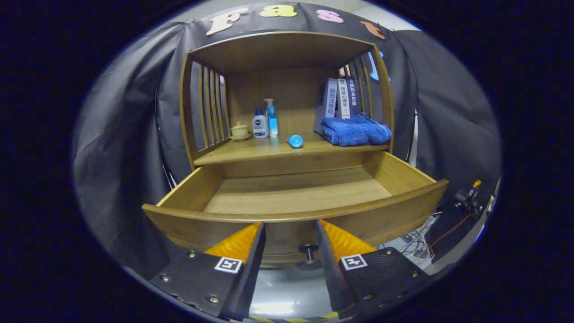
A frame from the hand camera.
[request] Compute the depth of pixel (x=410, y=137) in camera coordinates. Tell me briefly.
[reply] Its depth is about 811 millimeters.
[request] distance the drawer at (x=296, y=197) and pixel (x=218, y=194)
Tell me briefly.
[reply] About 232 millimeters apart.
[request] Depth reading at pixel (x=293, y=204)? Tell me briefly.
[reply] 345 millimeters.
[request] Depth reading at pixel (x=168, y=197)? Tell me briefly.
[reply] Estimated at 192 millimeters.
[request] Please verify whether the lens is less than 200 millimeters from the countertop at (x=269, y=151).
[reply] No.
